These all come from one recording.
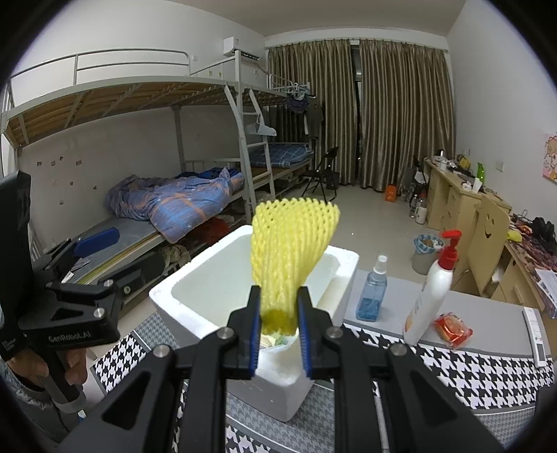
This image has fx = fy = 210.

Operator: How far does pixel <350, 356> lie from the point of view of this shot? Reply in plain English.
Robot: I'd say 0.06 m.
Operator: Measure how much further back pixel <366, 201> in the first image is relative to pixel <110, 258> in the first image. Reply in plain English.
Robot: Something like 1.94 m.
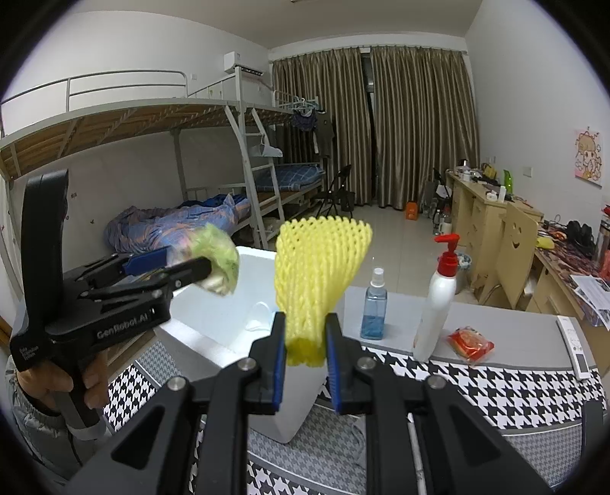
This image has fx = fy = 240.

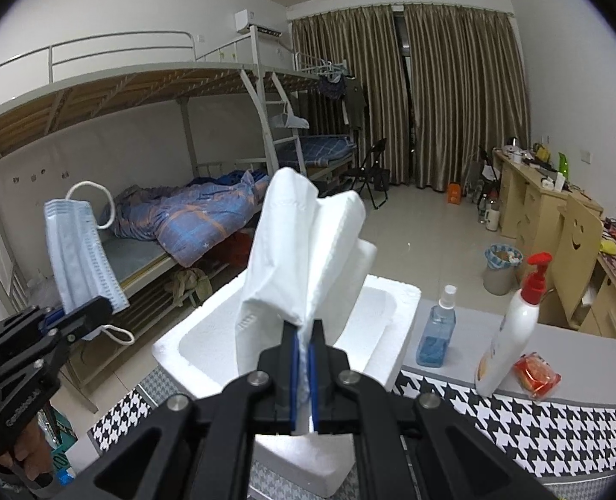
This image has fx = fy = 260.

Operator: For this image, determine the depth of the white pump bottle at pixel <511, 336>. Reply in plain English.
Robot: I'd estimate 0.21 m.
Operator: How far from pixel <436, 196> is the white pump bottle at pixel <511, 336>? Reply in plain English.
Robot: Best guess: 3.33 m.
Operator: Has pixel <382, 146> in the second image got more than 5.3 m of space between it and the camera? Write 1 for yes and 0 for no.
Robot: 0
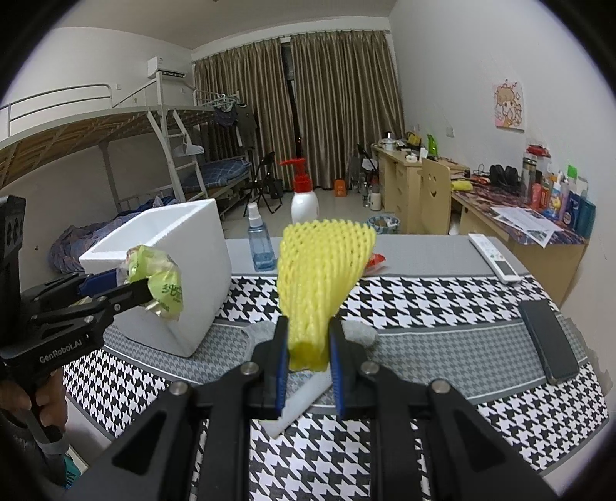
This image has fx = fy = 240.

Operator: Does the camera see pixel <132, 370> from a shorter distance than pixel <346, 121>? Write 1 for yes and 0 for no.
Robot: 1
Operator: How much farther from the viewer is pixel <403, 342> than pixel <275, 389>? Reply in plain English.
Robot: Depth difference is 0.20 m.
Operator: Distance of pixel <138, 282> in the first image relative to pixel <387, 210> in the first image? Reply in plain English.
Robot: Roughly 3.00 m in a straight line.
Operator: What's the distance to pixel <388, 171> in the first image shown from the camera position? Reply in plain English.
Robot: Around 3.13 m.
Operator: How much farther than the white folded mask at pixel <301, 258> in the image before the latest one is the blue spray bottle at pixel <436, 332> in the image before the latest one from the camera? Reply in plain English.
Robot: That's about 0.17 m.
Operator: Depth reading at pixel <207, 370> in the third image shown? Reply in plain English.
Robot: Around 0.21 m.
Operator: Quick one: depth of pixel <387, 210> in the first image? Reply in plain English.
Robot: I'd say 2.63 m.
